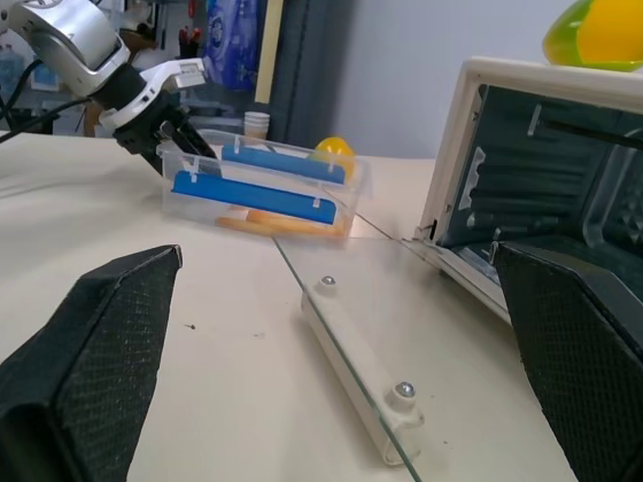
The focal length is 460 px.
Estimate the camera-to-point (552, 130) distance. ~37.7 centimeters
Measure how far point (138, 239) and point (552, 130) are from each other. ~35.5 centimeters
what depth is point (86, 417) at ~6.2 centimeters
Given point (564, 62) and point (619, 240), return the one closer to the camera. point (564, 62)
